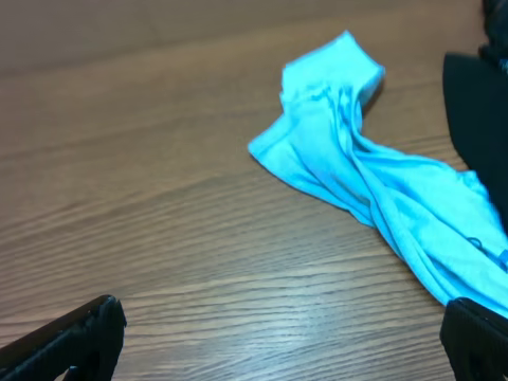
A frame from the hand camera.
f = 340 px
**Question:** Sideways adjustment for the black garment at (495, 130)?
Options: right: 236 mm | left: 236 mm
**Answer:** right: 236 mm

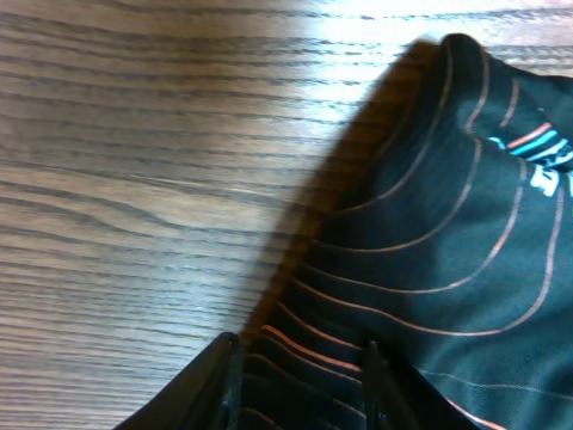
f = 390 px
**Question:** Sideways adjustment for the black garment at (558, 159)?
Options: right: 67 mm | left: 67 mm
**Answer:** right: 67 mm

